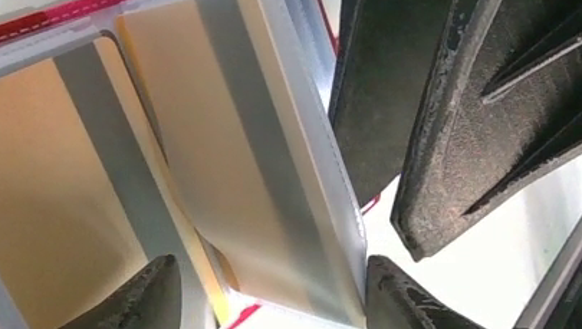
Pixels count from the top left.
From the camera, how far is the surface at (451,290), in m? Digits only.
0.296

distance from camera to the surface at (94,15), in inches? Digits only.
6.2

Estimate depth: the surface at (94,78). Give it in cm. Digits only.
14.7

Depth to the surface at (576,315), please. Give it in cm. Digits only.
38.9

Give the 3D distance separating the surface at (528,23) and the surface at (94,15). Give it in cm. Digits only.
10.4

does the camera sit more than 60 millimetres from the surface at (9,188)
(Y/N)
Y.

